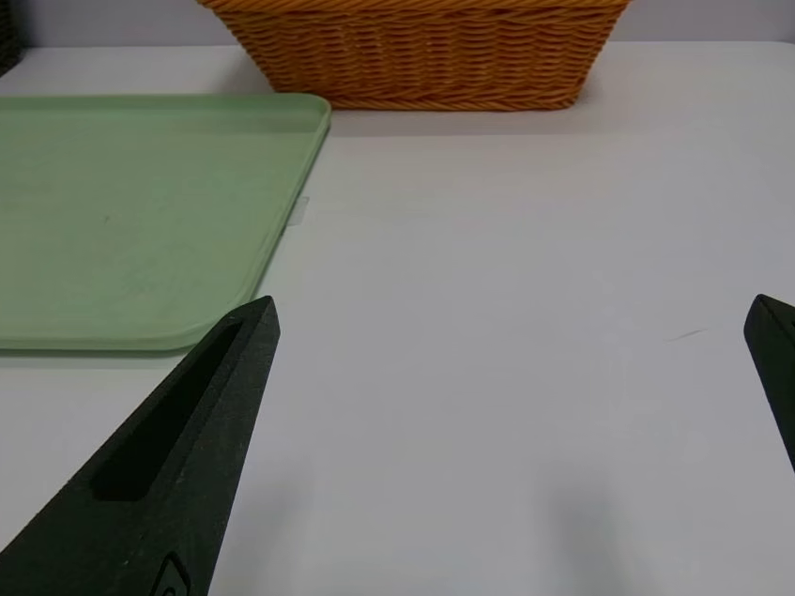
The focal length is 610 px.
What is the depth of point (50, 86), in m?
0.48
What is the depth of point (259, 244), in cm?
31.4
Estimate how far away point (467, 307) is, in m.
0.28
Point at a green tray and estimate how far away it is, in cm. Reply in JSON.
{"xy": [70, 219], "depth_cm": 33.5}
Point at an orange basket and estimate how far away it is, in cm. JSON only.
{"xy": [388, 54], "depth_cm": 41.4}
